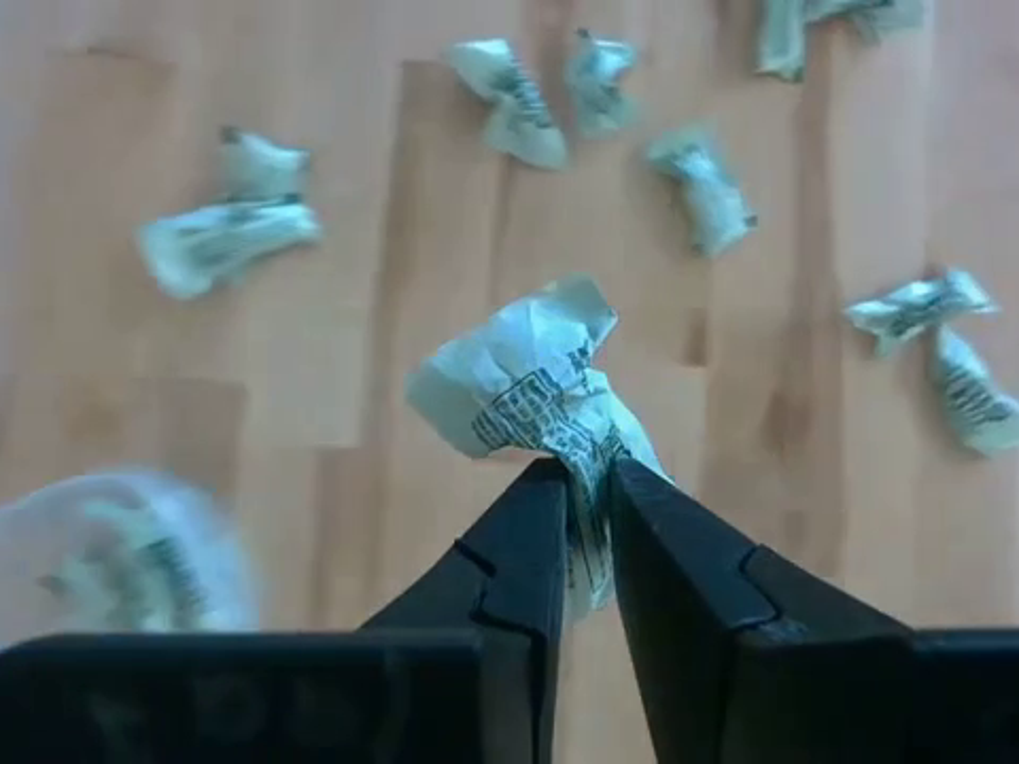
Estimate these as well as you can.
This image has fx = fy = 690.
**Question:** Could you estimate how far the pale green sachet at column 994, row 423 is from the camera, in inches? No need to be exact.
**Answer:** 10

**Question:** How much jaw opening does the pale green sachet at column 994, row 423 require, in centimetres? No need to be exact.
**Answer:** 2

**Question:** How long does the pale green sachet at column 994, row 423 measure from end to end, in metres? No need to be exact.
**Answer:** 0.05

